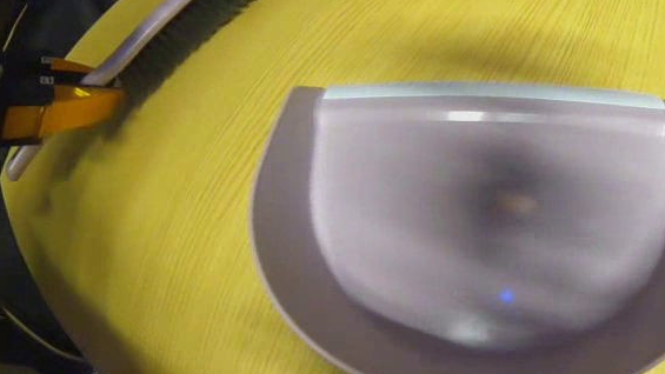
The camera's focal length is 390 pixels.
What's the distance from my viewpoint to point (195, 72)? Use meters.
0.285 meters.
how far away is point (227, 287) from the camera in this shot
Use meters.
0.202 meters.
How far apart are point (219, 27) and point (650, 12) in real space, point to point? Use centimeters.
34.3 centimeters.
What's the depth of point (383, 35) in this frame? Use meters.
0.227 meters.
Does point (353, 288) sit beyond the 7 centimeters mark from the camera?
Yes.
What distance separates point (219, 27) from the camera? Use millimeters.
300 millimeters.
